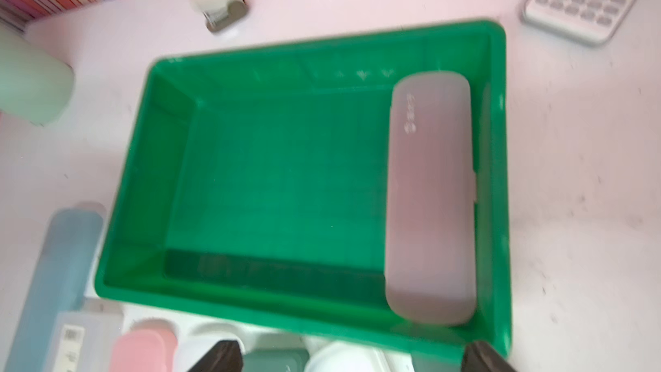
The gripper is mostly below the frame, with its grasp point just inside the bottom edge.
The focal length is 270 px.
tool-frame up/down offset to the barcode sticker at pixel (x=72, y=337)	Down by 6.9 inches.
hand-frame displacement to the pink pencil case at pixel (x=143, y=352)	Left by 9.1 inches, then down by 6.8 inches, then forward by 5.0 inches.
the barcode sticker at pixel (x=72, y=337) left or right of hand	Left.
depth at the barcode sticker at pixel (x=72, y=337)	12.0 inches.
